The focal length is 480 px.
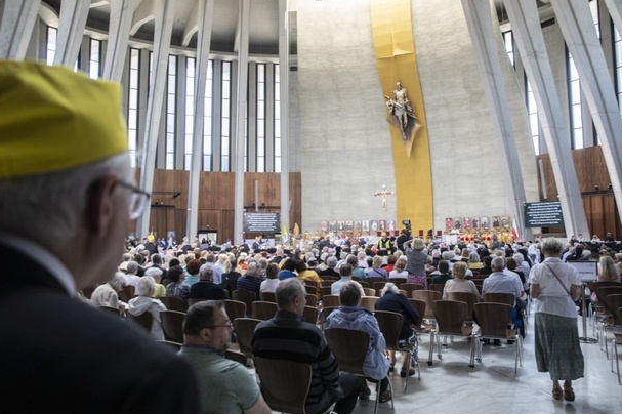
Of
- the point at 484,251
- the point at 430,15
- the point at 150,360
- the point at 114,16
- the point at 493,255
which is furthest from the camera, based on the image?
the point at 430,15

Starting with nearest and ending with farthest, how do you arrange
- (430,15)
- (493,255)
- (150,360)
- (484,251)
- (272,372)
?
(150,360)
(272,372)
(493,255)
(484,251)
(430,15)

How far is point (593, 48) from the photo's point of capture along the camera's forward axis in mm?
18757

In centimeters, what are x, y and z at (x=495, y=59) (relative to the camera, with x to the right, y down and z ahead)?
(837, -667, 2173)

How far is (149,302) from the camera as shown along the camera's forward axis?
18.5ft

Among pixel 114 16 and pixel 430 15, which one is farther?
pixel 430 15

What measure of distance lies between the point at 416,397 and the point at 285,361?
2.36 metres

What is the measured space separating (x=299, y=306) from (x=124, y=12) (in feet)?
67.4

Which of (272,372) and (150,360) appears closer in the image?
(150,360)

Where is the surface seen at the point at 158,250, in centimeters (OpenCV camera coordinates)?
(-516, 147, 1645)

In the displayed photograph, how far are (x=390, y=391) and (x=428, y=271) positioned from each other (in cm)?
669

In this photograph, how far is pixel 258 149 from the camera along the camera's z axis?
32428 millimetres

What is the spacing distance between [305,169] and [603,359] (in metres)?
24.3

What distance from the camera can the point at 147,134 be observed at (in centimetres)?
2235

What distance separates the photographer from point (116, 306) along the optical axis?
19.3 ft

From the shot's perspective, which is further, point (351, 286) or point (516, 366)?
point (516, 366)

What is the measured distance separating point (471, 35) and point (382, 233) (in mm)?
11173

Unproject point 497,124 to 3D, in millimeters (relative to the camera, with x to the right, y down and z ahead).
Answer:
(8508, -3761, 21847)

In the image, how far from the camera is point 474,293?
7.18 meters

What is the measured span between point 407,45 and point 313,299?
77.4 ft

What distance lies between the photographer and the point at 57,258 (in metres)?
0.72

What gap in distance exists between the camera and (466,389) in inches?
212

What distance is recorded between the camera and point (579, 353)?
4.95 meters
